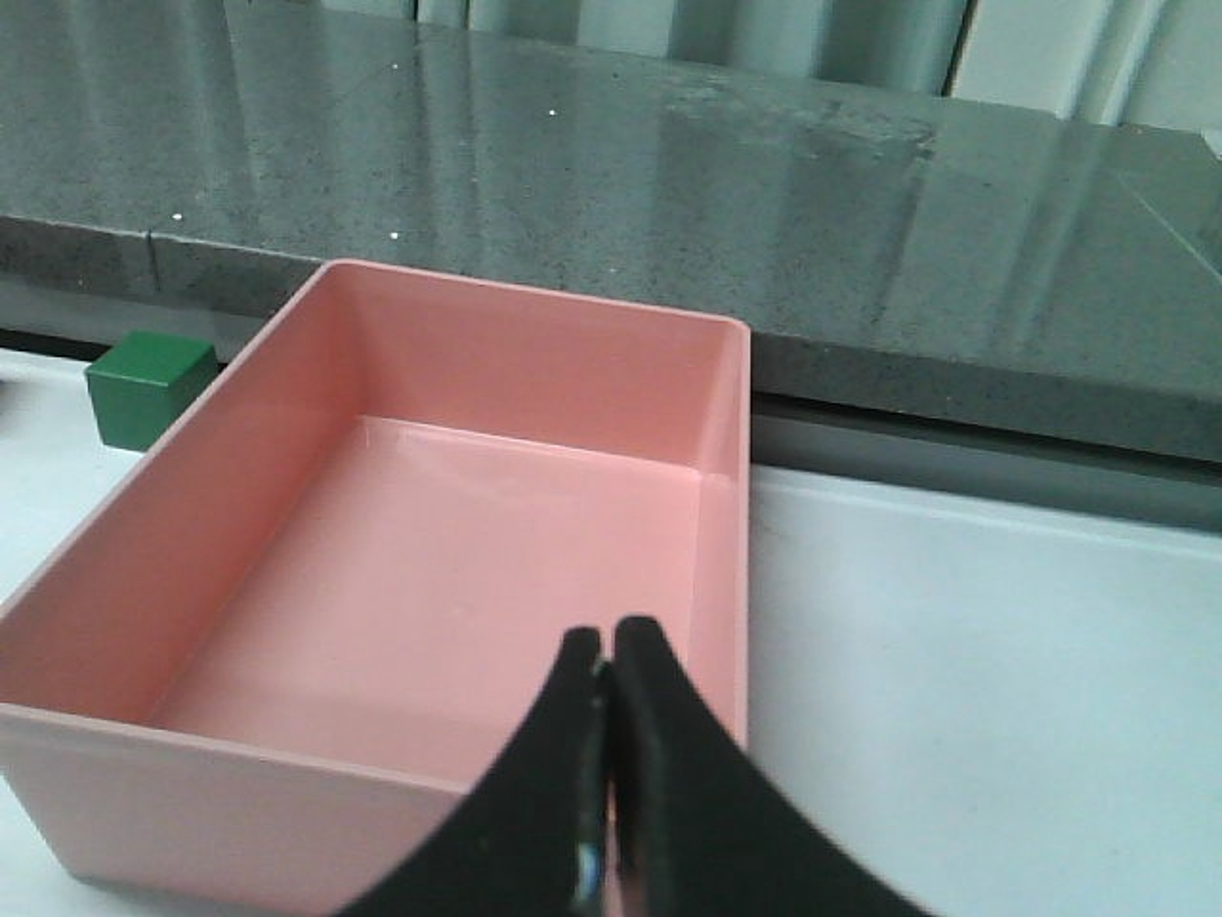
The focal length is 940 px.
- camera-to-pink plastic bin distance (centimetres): 44
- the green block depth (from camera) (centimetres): 51
